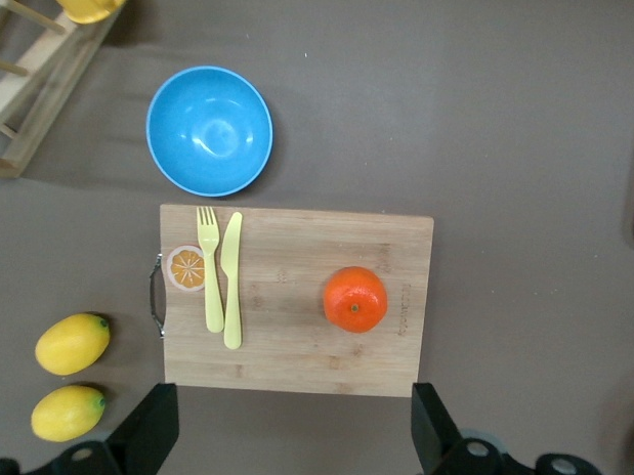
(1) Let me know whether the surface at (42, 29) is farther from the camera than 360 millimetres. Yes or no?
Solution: yes
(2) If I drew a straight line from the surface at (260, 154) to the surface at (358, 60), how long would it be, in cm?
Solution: 15.9 centimetres
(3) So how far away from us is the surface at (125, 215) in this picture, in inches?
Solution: 19.6 inches
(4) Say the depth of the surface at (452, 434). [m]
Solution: 0.114 metres
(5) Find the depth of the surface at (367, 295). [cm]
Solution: 43.7 centimetres
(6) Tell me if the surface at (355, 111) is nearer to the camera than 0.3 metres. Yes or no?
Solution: no
